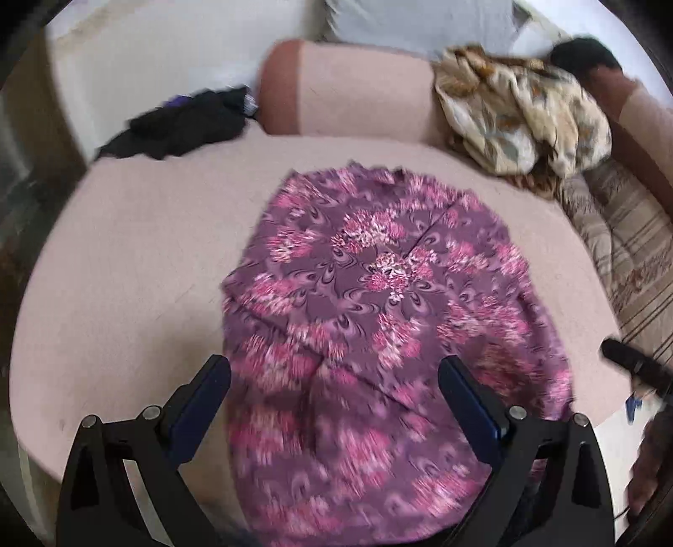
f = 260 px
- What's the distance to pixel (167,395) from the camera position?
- 21.2 cm.
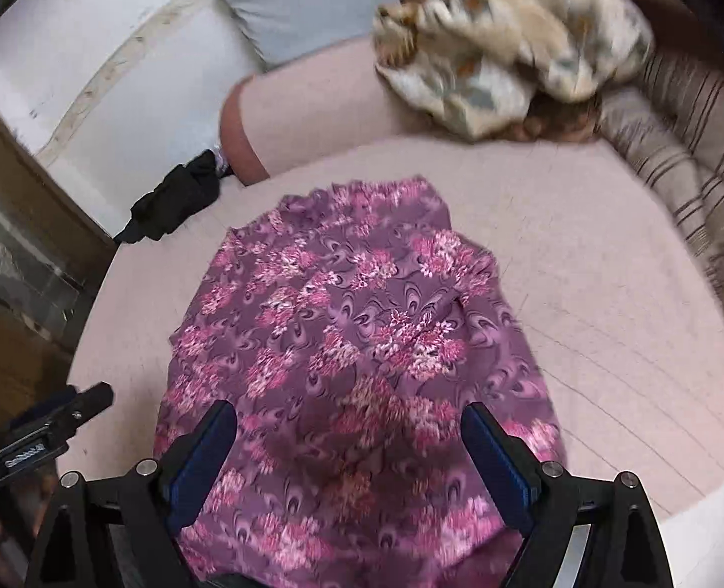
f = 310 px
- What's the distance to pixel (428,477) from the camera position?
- 20.3 cm.
